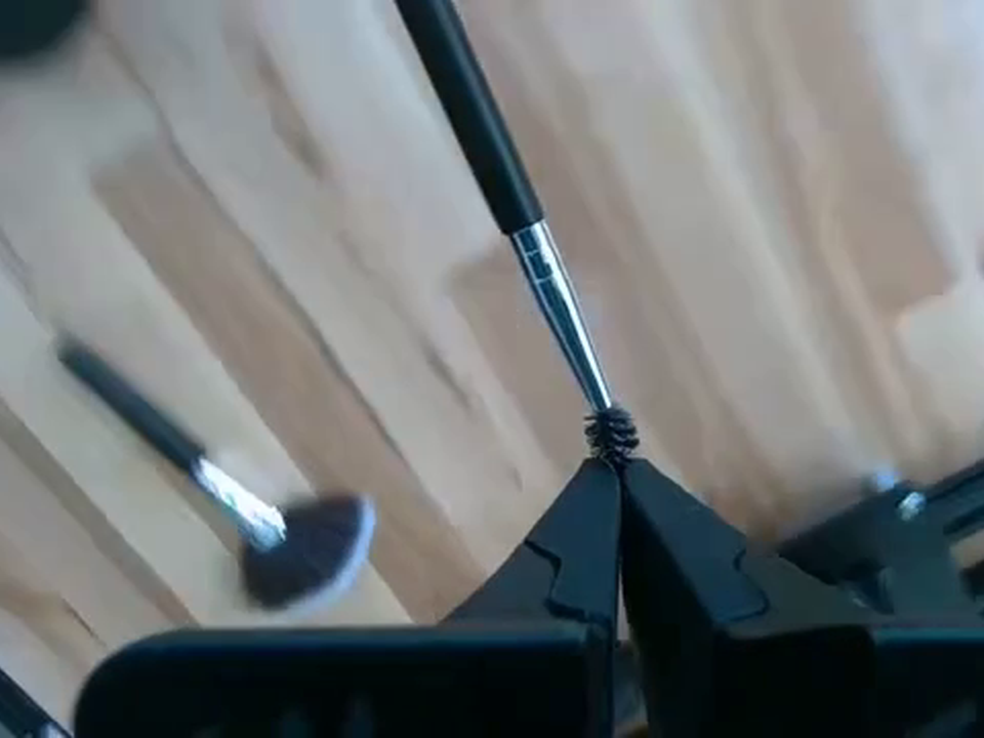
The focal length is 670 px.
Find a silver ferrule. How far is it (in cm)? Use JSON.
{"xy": [259, 521], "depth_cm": 29.8}
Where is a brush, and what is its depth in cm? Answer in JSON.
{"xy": [306, 540], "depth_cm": 29.9}
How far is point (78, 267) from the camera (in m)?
0.259
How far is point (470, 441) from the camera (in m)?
0.297
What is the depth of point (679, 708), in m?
0.071
